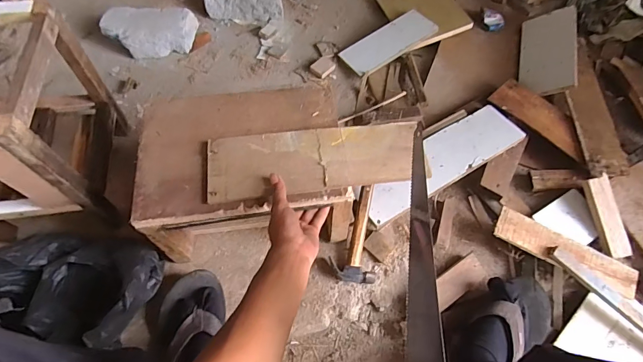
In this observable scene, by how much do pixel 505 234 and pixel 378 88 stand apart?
46.1cm

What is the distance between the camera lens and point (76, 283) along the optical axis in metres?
0.713

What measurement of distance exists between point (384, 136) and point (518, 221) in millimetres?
347

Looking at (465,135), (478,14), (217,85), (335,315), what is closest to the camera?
(335,315)

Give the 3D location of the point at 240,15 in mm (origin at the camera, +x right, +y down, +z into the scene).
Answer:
(-224, -461, 1068)

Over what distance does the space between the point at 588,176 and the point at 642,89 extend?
0.338 metres

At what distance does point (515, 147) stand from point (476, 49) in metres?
0.318

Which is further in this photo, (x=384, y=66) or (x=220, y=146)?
(x=384, y=66)

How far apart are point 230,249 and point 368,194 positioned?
0.969 feet

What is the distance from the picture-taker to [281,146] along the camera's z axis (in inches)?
24.42

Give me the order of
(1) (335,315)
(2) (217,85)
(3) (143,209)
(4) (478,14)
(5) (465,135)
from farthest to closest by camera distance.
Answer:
(4) (478,14) > (2) (217,85) > (5) (465,135) > (1) (335,315) > (3) (143,209)

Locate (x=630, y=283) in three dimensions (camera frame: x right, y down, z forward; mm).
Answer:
(597, 198, 715)

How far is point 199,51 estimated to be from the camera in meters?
1.020

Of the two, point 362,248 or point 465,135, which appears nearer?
point 362,248

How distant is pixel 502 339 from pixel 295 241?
0.420 m

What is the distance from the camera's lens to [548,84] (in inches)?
35.93

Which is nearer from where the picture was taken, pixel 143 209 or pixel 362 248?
pixel 143 209

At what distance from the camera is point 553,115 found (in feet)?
2.851

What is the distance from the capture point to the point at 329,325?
0.739 metres

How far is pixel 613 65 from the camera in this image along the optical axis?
0.974m

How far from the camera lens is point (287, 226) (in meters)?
0.517

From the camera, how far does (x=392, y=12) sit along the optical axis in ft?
3.488

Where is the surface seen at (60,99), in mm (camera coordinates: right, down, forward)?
(-506, -160, 781)
